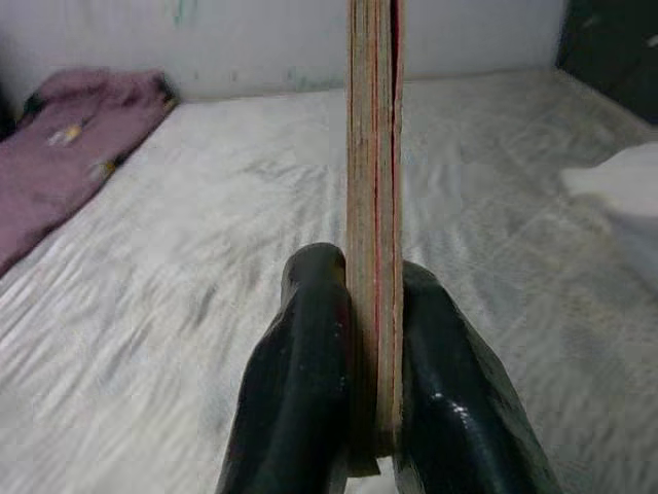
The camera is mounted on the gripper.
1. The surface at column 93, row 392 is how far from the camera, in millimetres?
~531 mm
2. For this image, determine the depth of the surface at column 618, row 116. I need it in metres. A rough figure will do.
~1.00 m
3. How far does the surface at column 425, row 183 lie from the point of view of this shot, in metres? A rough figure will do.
~0.85 m
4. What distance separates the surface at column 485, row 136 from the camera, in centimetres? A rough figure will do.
~100 cm
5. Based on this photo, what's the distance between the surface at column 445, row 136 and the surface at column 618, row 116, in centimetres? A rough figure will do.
~42 cm
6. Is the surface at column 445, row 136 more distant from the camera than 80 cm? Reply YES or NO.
YES
